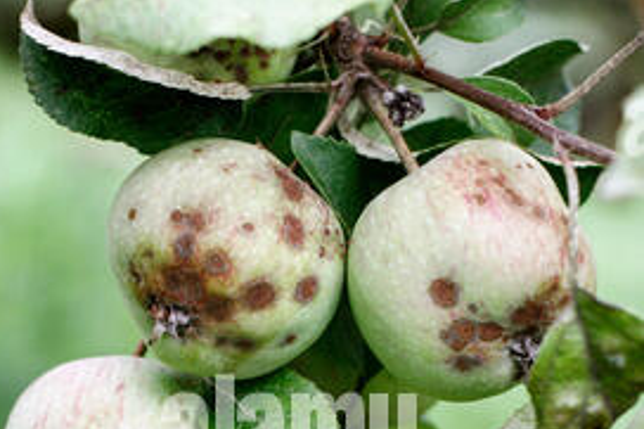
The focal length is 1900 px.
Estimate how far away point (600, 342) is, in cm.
45.2
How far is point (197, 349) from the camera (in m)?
0.485
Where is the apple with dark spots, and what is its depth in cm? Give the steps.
Location: (465, 271)
Edges: (415, 389), (514, 145)
Apparent size = √((514 - 415)² + (389 - 145)²) = 263 px
Real size ≈ 6.6 cm
Distance from the camera = focal length · real size / apparent size = 1900 · 6.6 / 263 = 47.7 cm
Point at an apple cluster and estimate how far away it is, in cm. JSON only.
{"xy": [259, 321], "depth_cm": 47.9}
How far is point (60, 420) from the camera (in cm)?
51.8
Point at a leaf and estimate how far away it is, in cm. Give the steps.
Location: (150, 98)
Edges: (24, 69), (313, 126)
Apparent size = √((313 - 24)² + (126 - 69)²) = 295 px
Real size ≈ 7.7 cm
Distance from the camera = focal length · real size / apparent size = 1900 · 7.7 / 295 = 49.6 cm
